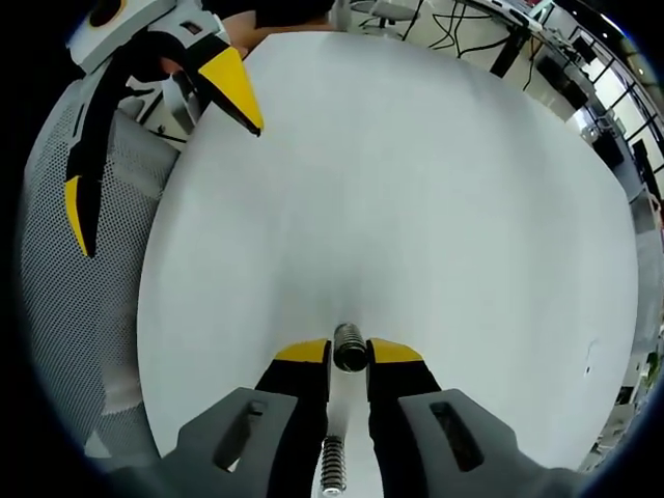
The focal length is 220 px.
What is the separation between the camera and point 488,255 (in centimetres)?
15.3

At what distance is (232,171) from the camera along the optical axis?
0.535 ft

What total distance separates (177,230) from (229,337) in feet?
0.328

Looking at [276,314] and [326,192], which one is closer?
[276,314]

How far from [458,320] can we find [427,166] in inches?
4.99

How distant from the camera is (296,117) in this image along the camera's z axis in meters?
0.178

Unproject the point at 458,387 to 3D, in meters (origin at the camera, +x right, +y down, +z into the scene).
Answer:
(0.092, 0.110, 0.127)

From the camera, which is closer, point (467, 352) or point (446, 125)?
point (467, 352)

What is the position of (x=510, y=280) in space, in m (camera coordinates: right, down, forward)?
(0.149, 0.030, 0.148)

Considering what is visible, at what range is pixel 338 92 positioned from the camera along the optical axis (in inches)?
7.39

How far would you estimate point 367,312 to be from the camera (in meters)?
0.141

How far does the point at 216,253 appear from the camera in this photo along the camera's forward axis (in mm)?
147

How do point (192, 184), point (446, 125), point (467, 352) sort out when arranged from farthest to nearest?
point (446, 125)
point (192, 184)
point (467, 352)

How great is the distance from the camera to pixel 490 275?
149 millimetres

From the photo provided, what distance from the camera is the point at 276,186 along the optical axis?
16.0cm

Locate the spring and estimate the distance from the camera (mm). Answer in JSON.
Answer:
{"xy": [351, 346], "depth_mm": 103}

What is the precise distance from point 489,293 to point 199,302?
0.226 m

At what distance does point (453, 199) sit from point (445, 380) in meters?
0.144
